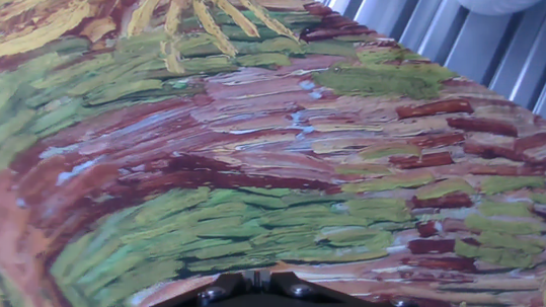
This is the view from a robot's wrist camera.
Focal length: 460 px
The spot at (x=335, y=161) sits 13.9 inches from the camera.
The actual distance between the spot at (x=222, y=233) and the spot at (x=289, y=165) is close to 2.9 inches.
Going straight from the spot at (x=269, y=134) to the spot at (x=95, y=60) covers 5.8 inches.
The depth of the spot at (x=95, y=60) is 14.1 inches.
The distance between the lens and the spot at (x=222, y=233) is 13.8 inches.
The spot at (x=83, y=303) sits 13.7 inches from the camera.
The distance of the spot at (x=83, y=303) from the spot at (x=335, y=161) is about 8.7 inches.
